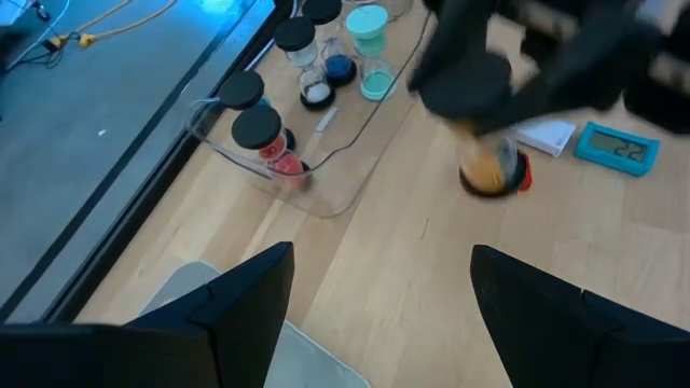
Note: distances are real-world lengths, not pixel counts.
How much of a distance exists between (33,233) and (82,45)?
139.5 centimetres

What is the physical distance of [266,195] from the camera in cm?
40.3

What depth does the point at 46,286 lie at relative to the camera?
1445mm

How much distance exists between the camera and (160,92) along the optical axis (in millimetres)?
1912

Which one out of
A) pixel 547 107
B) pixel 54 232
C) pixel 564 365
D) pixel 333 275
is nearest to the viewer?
pixel 564 365

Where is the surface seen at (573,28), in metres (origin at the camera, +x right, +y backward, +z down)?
(0.120, -0.184, -0.090)

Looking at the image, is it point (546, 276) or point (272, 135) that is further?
point (272, 135)

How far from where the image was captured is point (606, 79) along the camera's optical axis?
168 mm

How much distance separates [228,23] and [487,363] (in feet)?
7.692

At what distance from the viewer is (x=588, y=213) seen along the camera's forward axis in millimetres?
321

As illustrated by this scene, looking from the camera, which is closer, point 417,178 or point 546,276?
point 546,276

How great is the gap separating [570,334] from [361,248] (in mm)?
288

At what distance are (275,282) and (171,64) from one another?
7.593 ft

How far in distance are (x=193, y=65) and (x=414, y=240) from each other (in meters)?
2.046

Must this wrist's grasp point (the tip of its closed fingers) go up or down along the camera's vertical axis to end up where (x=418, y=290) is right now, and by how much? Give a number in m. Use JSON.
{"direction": "down", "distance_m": 0.066}

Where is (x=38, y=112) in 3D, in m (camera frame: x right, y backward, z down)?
(-1.823, -2.032, -0.501)

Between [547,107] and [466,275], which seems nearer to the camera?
[547,107]

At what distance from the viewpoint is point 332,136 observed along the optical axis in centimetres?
42.5

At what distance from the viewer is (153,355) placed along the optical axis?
0.044m

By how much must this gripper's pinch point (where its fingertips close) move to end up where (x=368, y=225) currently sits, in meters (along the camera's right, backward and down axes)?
(0.010, -0.251, 0.010)

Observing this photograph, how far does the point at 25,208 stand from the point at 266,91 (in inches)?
74.71

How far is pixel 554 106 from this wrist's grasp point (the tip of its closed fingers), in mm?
136

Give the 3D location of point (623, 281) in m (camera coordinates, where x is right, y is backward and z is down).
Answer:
(0.231, -0.290, 0.071)

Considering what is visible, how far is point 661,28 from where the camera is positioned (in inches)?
5.89

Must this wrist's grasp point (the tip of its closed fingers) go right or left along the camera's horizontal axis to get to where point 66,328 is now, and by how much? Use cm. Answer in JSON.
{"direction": "left", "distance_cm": 3.9}

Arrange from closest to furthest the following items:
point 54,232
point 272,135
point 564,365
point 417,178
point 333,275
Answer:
point 564,365 → point 272,135 → point 333,275 → point 417,178 → point 54,232

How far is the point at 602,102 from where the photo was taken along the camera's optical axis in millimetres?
180
